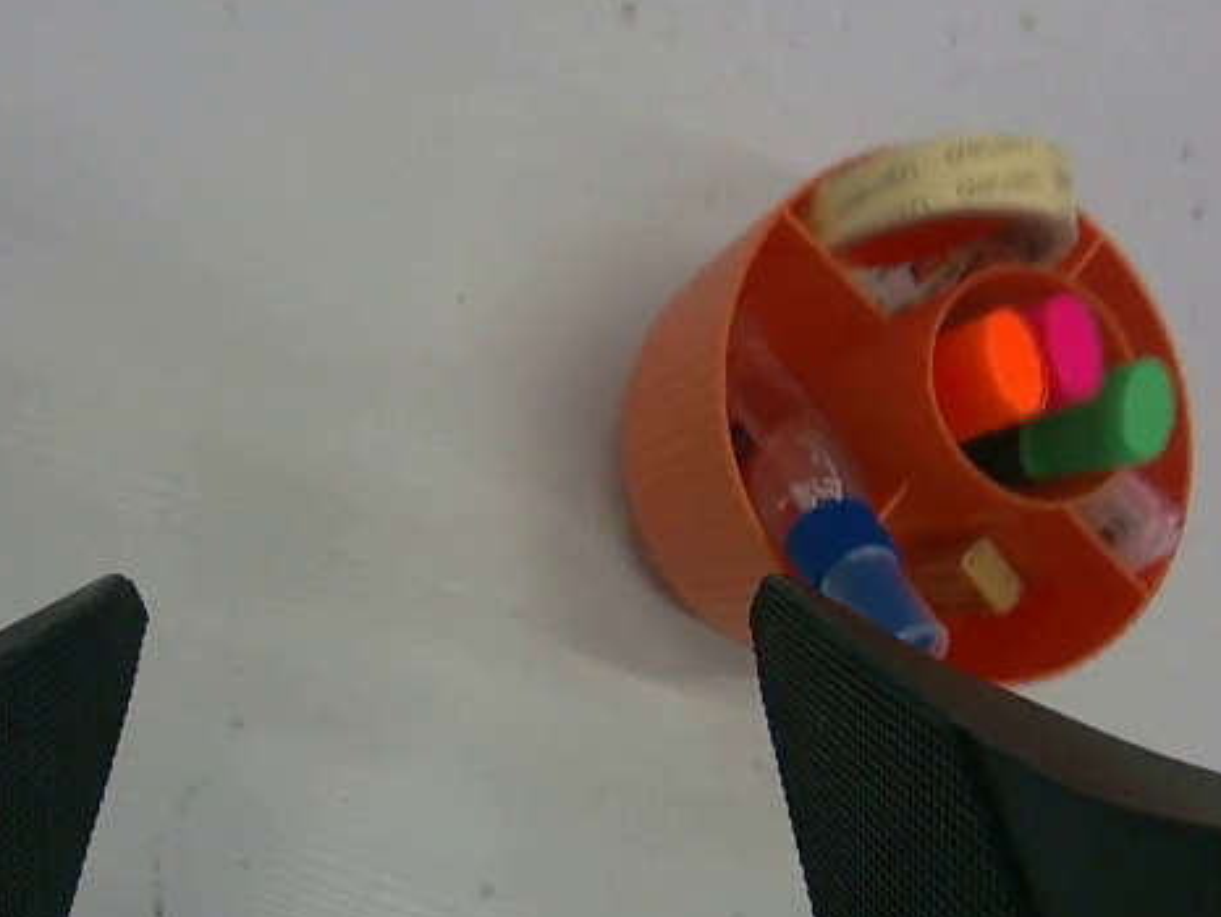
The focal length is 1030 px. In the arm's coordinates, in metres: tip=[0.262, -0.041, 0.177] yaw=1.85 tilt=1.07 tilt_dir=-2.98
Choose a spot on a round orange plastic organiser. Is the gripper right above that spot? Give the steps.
Round orange plastic organiser: at (855, 355)
Where the gripper would land: (336, 675)
Offset right in the image ≈ 0.125 m
Offset up in the image ≈ 0.082 m
Image right, in the arm's axes = (cos(yaw), sin(yaw)) = (cos(1.85), sin(1.85)) = (-0.276, 0.961)
Image up, in the arm's axes = (-sin(yaw), cos(yaw)) = (-0.961, -0.276)
Move = offset right * image right + offset up * image up = 0.125 * (-0.276, 0.961) + 0.082 * (-0.961, -0.276) = (-0.113, 0.097) m
Goal = tip + move = (0.262, -0.041) + (-0.113, 0.097) = (0.149, 0.056) m
Distance to move = sqrt((-0.113)^2 + 0.097^2) = 0.149 m
Lined up (within 0.02 m)? 0.149 >= 0.02, so no
